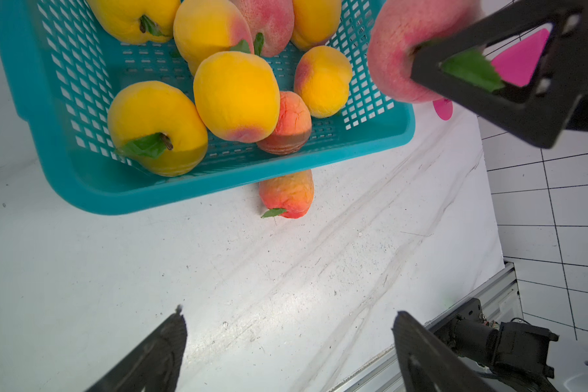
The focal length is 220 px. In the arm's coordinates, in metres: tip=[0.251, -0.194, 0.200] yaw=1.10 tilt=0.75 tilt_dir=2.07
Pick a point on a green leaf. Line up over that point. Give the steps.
Green leaf: pixel (275, 211)
Spot straight below the gripper: (210, 262)
Offset right in the image ≈ 0.065 m
Offset up in the image ≈ 0.055 m
Image right, in the arm's axes = (cos(yaw), sin(yaw)) = (cos(1.10), sin(1.10)) = (0.454, 0.891)
Image up, in the arm's axes = (-sin(yaw), cos(yaw)) = (-0.891, 0.454)
Move = offset right × image right + offset up × image up = 0.065 × (0.454, 0.891) + 0.055 × (-0.891, 0.454) = (-0.019, 0.083) m
Target = tip + move = (0.251, -0.194) + (-0.019, 0.083) = (0.232, -0.111) m
Length of the move = √((-0.019)² + 0.083²) = 0.085 m
Lined up already (within 0.02 m)? 0.085 ≥ 0.02, so no
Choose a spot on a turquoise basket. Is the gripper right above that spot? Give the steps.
Turquoise basket: pixel (68, 66)
Spot straight below the gripper: (210, 262)
Offset right in the image ≈ -0.114 m
Offset up in the image ≈ 0.143 m
Image right, in the arm's axes = (cos(yaw), sin(yaw)) = (cos(1.10), sin(1.10)) = (0.454, 0.891)
Image up, in the arm's axes = (-sin(yaw), cos(yaw)) = (-0.891, 0.454)
Move = offset right × image right + offset up × image up = -0.114 × (0.454, 0.891) + 0.143 × (-0.891, 0.454) = (-0.179, -0.037) m
Target = tip + move = (0.251, -0.194) + (-0.179, -0.037) = (0.072, -0.231) m
Length of the move = √((-0.179)² + (-0.037)²) = 0.183 m
Lined up (within 0.02 m)? 0.183 ≥ 0.02, so no
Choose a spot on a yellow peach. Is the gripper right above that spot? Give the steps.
Yellow peach: pixel (323, 76)
Spot straight below the gripper: (210, 262)
Offset right in the image ≈ 0.111 m
Offset up in the image ≈ 0.207 m
Image right, in the arm's axes = (cos(yaw), sin(yaw)) = (cos(1.10), sin(1.10)) = (0.454, 0.891)
Image up, in the arm's axes = (-sin(yaw), cos(yaw)) = (-0.891, 0.454)
Move = offset right × image right + offset up × image up = 0.111 × (0.454, 0.891) + 0.207 × (-0.891, 0.454) = (-0.134, 0.193) m
Target = tip + move = (0.251, -0.194) + (-0.134, 0.193) = (0.117, -0.001) m
Length of the move = √((-0.134)² + 0.193²) = 0.235 m
Lined up (within 0.02 m)? 0.235 ≥ 0.02, so no
